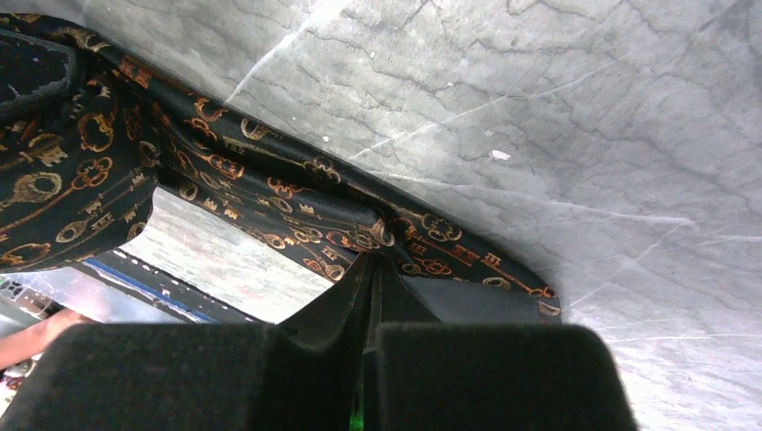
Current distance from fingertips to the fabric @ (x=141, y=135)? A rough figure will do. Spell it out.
nine centimetres
